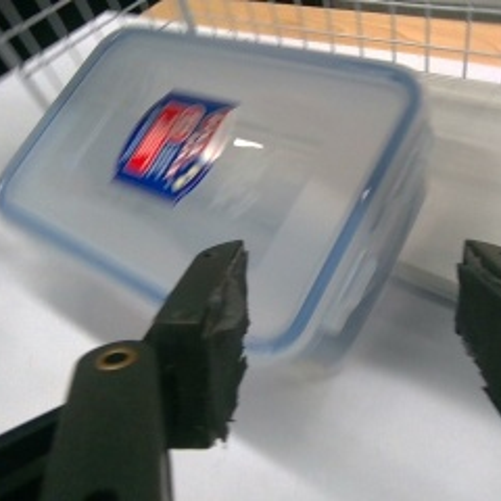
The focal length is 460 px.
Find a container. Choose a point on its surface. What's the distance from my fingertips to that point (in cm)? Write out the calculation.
Where the fingertips would meet: pixel (350, 276), depth: about 11.2 cm
Container: pixel (307, 191), depth: about 17.6 cm
Ahead = object depth - fingertip depth = 17.6 - 11.2 = 6.4 cm
Right of the fingertips: about -1.1 cm
Down from the fingertips: about -2.9 cm
Straight-line distance = sqrt(ahead^2 + right^2 + down^2) = sqrt(6.4^2 + (-1.1)^2 + (-2.9)^2) = 7.1 cm
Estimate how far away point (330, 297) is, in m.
0.159
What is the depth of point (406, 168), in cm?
18.1
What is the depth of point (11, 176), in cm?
23.0
